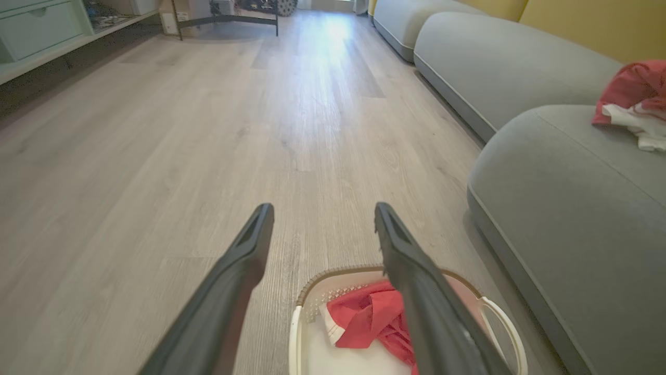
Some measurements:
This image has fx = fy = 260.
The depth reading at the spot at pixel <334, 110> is 46 inches.
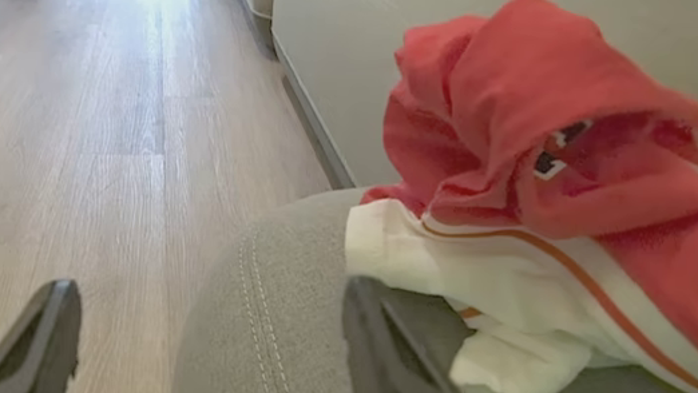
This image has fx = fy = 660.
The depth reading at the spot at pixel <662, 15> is 33 inches.
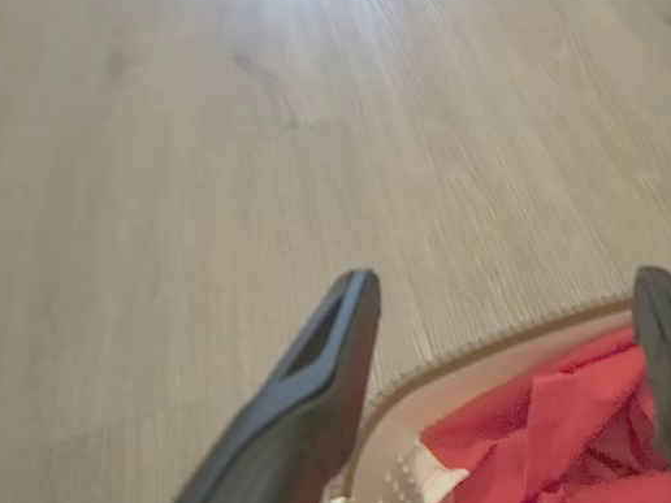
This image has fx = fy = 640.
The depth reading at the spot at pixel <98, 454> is 23 inches.
